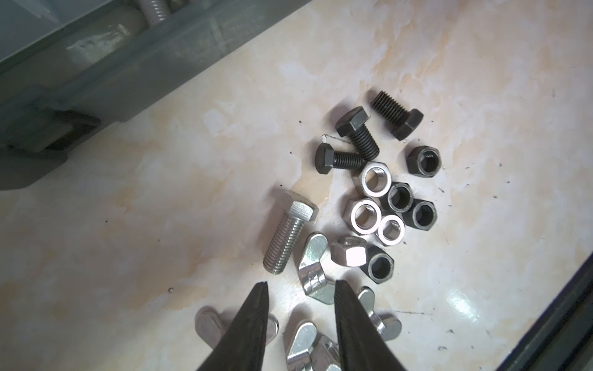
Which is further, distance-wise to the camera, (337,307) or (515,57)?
(515,57)

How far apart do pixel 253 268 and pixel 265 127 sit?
95mm

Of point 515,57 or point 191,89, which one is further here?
point 515,57

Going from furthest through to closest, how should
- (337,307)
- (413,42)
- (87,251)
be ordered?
1. (413,42)
2. (87,251)
3. (337,307)

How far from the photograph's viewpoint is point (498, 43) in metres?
0.176

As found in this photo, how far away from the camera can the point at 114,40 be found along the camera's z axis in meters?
0.131

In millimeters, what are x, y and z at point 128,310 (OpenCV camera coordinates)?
(-112, 82, 135)

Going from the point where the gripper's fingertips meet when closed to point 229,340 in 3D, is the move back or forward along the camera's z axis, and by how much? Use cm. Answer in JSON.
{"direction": "back", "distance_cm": 3.2}

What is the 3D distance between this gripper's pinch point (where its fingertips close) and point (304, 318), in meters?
0.076

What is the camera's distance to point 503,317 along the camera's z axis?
0.178 m

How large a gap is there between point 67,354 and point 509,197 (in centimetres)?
34.2

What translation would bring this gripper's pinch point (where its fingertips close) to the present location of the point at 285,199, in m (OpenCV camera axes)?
(-0.008, -0.037, 0.042)

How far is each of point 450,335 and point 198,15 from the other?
26.8 centimetres

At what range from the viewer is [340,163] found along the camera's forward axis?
143mm

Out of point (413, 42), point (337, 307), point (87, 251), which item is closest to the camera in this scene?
point (337, 307)

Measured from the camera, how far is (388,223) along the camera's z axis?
0.521 ft

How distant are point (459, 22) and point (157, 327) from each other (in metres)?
0.313

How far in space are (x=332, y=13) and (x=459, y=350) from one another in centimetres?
27.1

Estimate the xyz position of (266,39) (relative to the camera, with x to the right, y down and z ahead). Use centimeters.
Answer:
(-2.4, -9.1, 14.7)

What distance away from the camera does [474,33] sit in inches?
6.78

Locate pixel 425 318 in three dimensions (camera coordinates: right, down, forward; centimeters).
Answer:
(10.2, 10.7, 16.7)

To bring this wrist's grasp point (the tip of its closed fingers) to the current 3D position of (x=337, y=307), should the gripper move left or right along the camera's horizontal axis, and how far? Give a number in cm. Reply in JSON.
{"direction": "right", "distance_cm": 1.7}

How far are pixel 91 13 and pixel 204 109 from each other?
0.082m

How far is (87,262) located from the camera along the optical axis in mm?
132

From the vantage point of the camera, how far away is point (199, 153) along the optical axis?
5.56 inches

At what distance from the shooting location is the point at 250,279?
5.79 inches
